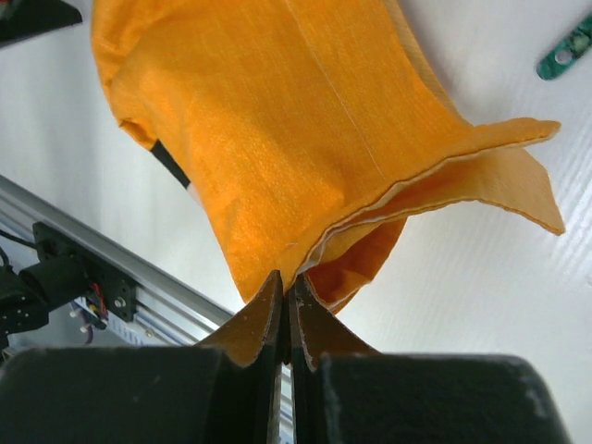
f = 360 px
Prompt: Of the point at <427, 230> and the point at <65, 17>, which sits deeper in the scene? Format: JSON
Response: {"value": "point at <65, 17>"}

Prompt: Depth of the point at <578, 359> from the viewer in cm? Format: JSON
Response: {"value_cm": 22.2}

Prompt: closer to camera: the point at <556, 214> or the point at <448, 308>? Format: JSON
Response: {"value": "point at <556, 214>"}

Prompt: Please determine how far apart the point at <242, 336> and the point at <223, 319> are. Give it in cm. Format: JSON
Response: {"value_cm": 32.1}

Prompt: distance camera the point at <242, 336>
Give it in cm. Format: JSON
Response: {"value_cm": 8.0}

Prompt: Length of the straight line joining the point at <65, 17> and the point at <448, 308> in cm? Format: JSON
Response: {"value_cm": 39.9}

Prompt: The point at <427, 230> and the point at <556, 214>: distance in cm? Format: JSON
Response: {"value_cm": 7.2}

